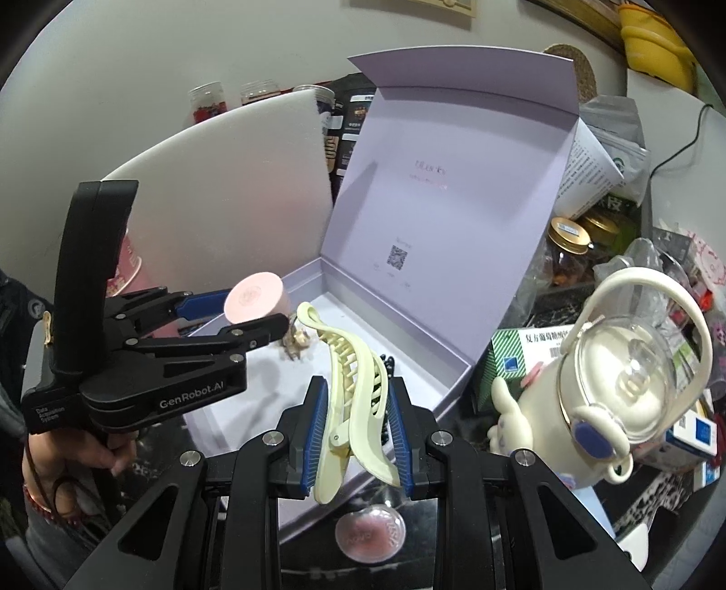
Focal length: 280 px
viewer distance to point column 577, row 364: 11.2 cm.
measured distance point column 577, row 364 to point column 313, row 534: 23.1 cm.
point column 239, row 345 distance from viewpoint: 14.4 cm.
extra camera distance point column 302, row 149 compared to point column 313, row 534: 6.9 cm.
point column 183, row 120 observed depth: 33.1 cm.
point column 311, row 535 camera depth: 17.6 cm.
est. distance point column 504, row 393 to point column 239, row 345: 17.1 cm.
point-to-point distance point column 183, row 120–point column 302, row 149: 30.8 cm.
